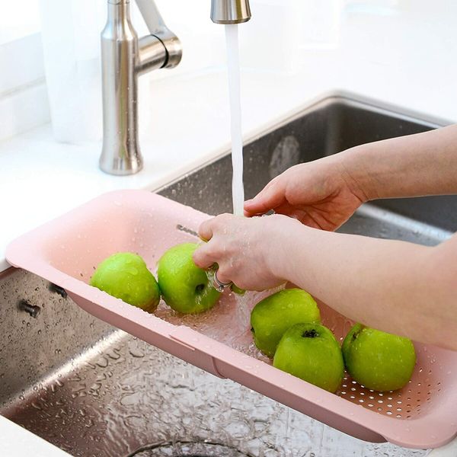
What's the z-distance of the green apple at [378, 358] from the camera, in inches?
The camera sees the green apple at [378, 358] at a depth of 52 in.
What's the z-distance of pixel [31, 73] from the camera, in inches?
The camera sees pixel [31, 73] at a depth of 71 in.
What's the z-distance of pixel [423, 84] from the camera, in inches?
The camera sees pixel [423, 84] at a depth of 79 in.
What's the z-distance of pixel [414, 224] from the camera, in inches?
The camera sees pixel [414, 224] at a depth of 76 in.
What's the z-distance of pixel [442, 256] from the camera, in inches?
The camera sees pixel [442, 256] at a depth of 45 in.
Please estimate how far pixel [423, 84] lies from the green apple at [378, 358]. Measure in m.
Pixel [423, 84] and the green apple at [378, 358] sit about 0.76 m from each other.
